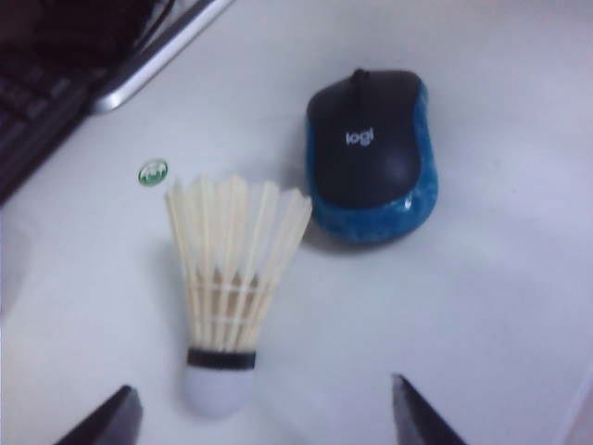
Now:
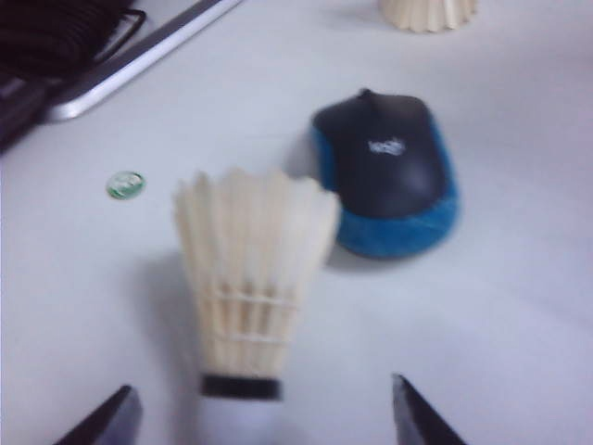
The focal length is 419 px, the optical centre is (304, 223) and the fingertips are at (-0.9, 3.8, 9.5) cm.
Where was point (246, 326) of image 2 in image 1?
[216, 310]
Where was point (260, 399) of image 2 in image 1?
[232, 369]
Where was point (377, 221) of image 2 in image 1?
[351, 211]
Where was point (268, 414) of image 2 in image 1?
[238, 382]
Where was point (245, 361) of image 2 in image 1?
[215, 338]
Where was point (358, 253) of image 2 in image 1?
[340, 238]
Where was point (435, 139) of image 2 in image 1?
[416, 124]
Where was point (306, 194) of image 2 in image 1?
[267, 196]
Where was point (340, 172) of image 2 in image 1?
[319, 165]
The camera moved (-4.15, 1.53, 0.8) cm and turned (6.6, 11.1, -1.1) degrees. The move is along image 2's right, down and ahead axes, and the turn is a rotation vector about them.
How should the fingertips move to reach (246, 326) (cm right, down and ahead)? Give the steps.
Match in image 1: (216, 310)
Lens distortion: small
With the camera's turn undone = (216, 310) rotated by (-6.6, -11.1, 1.1) degrees = (120, 367)
Parallax in x = 120 − 246 = -126 px
Pixels from centre = 120 − 304 = -184 px
Depth = (focal length × move right − pixels from centre × move ahead) / parallax = (419 × (-4.15) − (-184) × 0.8) / (-126) = (-1738.85 − (-147.2)) / (-126) = -1591.65 / (-126) = 12.6 cm
Right of the camera = (x − centre x) × depth / focal length = (246 − 304) × 12.6 / 419 = -1.7 cm
Down from the camera = (y − centre y) × depth / focal length = (326 − 223) × 12.6 / 419 = 3.1 cm
Offset = (right, down, depth) − fingertips = (-1.7, 3.1, 12.6) − (-0.9, 3.8, 9.5) = (-0.8, -0.7, 3.1) cm
If I closed now, would that point be between the fingertips? no
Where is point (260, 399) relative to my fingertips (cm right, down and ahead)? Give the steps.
Match in image 1: (232, 369)
Lens distortion: small
With the camera's turn undone = (232, 369) rotated by (-6.6, -11.1, 1.1) degrees = (135, 434)
Parallax in x = 135 − 260 = -125 px
Pixels from centre = 135 − 304 = -169 px
Depth = (focal length × move right − pixels from centre × move ahead) / parallax = (419 × (-4.15) − (-169) × 0.8) / (-125) = (-1738.85 − (-135.2)) / (-125) = -1603.65 / (-125) = 12.8 cm
Right of the camera = (x − centre x) × depth / focal length = (260 − 304) × 12.8 / 419 = -1.3 cm
Down from the camera = (y − centre y) × depth / focal length = (399 − 223) × 12.8 / 419 = 5.4 cm
Offset = (right, down, depth) − fingertips = (-1.3, 5.4, 12.8) − (-0.9, 3.8, 9.5) = (-0.4, 1.6, 3.3) cm
If I closed now, would that point be between the fingertips? no
